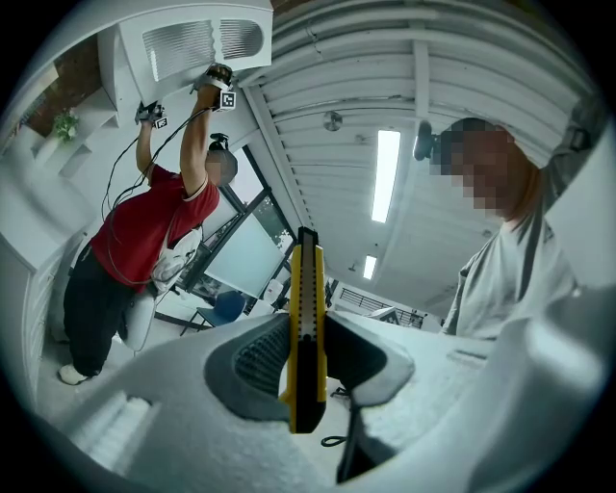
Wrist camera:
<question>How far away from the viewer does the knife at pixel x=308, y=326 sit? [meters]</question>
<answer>Looks like 0.10 m.</answer>
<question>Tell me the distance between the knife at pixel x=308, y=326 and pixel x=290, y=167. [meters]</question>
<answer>Best guess: 2.59 m.</answer>
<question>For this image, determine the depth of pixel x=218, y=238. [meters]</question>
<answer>2.03 m or so.</answer>
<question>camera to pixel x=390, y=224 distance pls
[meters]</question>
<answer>Maybe 2.23 m.</answer>
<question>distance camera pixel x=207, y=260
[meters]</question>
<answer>The depth is 1.87 m.</answer>
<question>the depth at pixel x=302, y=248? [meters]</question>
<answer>Somewhere near 0.13 m.</answer>
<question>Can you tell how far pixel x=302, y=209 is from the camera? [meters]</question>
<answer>Pixel x=302, y=209 sits about 2.97 m away.</answer>
